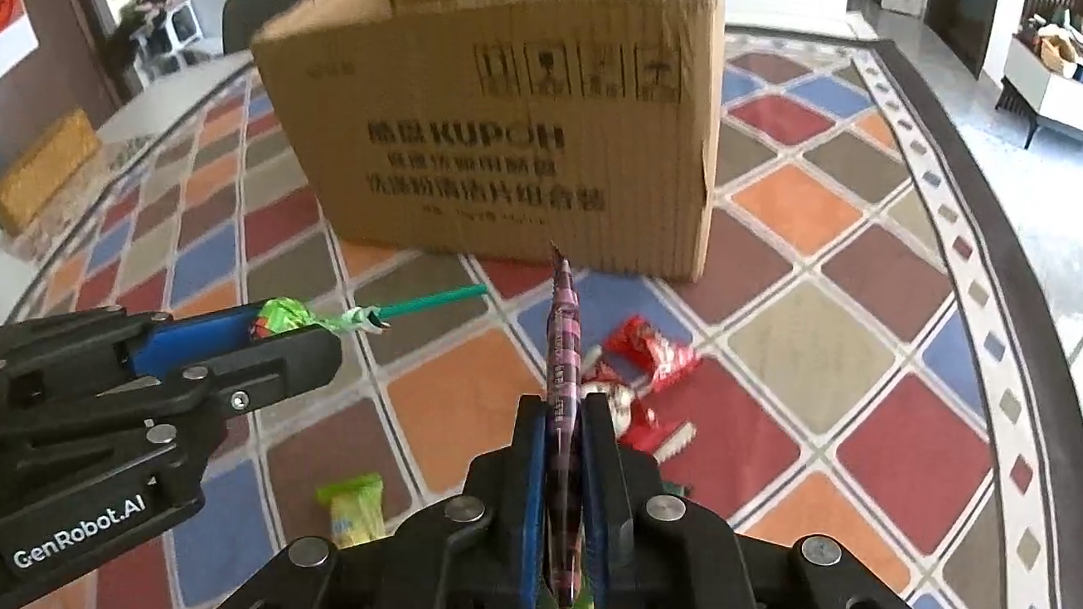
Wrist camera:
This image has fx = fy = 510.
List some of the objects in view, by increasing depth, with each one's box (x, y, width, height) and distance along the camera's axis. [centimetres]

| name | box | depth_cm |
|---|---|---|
| green snack packet | [316, 473, 70, 75] | 18.0 |
| red candy wrapper | [619, 400, 78, 63] | 18.9 |
| red candy wrapper | [603, 315, 98, 76] | 21.6 |

